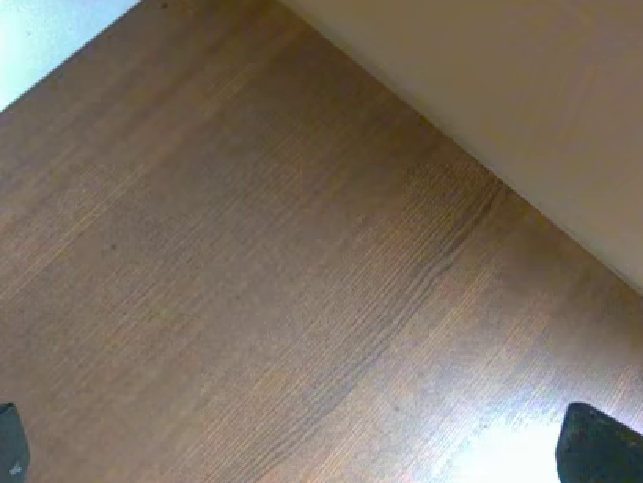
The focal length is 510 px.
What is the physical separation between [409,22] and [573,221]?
0.790ft

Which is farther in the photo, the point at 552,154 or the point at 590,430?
the point at 552,154

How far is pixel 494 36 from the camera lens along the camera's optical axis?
0.403m

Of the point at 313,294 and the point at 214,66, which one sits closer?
the point at 313,294

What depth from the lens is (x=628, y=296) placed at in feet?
1.645

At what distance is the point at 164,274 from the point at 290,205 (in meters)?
0.133

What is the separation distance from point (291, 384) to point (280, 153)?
219 millimetres

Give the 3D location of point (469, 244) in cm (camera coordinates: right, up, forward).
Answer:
(14.1, -0.3, 49.7)

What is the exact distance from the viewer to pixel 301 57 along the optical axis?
53.6cm

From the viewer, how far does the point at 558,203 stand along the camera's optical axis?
1.611ft

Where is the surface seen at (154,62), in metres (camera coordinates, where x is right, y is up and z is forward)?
(-0.171, 0.184, 0.514)

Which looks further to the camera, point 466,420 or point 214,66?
point 214,66

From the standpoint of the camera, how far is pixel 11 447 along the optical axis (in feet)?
0.273

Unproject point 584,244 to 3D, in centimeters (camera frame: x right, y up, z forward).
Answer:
(25.5, -0.3, 50.7)

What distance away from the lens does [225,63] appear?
523mm

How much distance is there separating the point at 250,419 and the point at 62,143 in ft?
1.025

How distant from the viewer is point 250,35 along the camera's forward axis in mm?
537

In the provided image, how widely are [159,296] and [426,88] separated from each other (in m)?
0.320

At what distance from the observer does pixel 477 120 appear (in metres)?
0.485

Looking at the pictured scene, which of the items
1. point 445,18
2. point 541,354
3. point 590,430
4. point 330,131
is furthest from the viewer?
point 330,131

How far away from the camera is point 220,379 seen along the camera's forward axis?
0.434m

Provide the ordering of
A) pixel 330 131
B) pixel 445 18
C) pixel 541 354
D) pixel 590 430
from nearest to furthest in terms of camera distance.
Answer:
pixel 590 430, pixel 445 18, pixel 541 354, pixel 330 131

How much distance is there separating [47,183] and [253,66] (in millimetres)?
233
